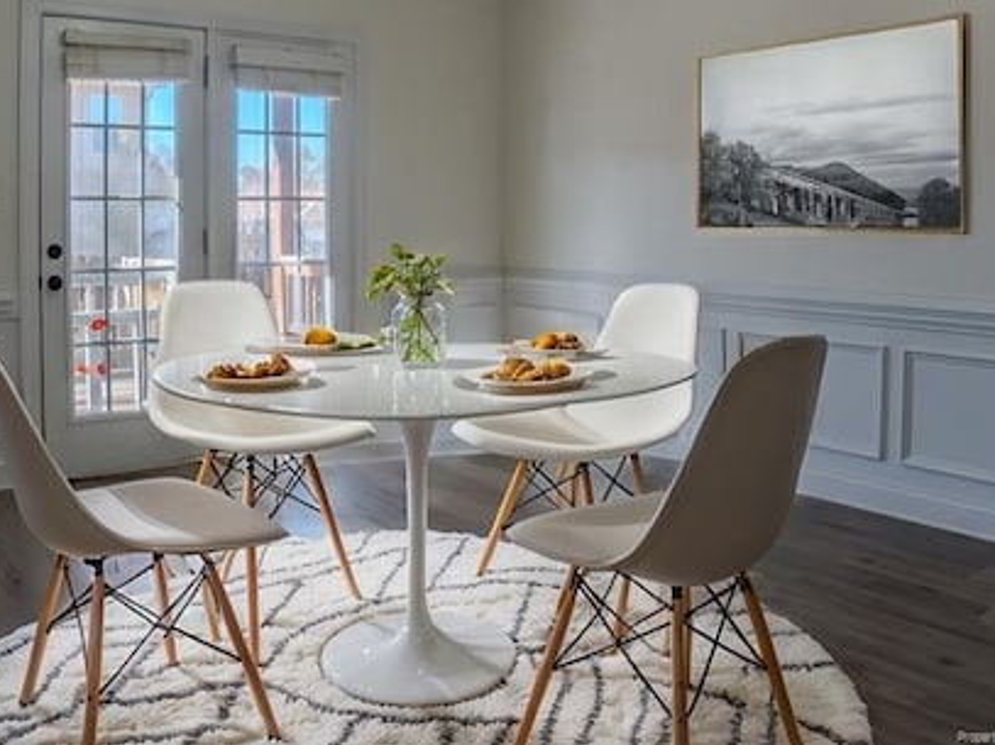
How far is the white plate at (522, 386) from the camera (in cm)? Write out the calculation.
Endpoints: (456, 382), (587, 382)
Real span ≈ 27.1 cm
Span in the image = 587 - 456 = 131 px
Focal length ≈ 1010 px
Depth = focal length · real span / span in the image = 1010 · 27.1 / 131 = 208.9 cm
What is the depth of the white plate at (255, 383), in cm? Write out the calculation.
Endpoints: (203, 384), (313, 375)
Real span ≈ 23.2 cm
Span in the image = √((313 - 203)² + (384 - 375)²) = 110 px
Depth = focal length · real span / span in the image = 1010 · 23.2 / 110 = 213.0 cm
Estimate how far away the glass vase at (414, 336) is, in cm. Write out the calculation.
Endpoints: (428, 297), (428, 367)
Real span ≈ 17.1 cm
Span in the image = 367 - 297 = 70 px
Depth = focal length · real span / span in the image = 1010 · 17.1 / 70 = 246.7 cm
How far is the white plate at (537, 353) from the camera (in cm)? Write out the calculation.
Endpoints: (499, 347), (610, 355)
Real span ≈ 28.8 cm
Span in the image = √((610 - 499)² + (355 - 347)²) = 111 px
Depth = focal length · real span / span in the image = 1010 · 28.8 / 111 = 262.1 cm
